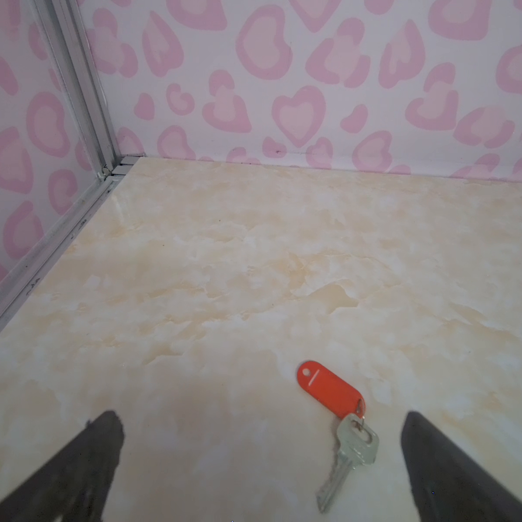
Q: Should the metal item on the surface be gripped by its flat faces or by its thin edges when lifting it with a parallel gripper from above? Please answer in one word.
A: Edges
Q: Depth to the red-tag key located at (330, 394), please.
A: It's about 7.7 in away.
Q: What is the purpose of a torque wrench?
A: A torque wrench is used to tighten a nut or bolt to a specified torque.
Q: Looking at the image, is the red-tag key located at (330, 394) situated on the gripper's left or right?
A: Right, judging by the image.
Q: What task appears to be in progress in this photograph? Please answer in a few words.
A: Picking up a key
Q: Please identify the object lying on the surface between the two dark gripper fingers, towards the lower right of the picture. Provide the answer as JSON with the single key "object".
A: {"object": "key with a red tag"}
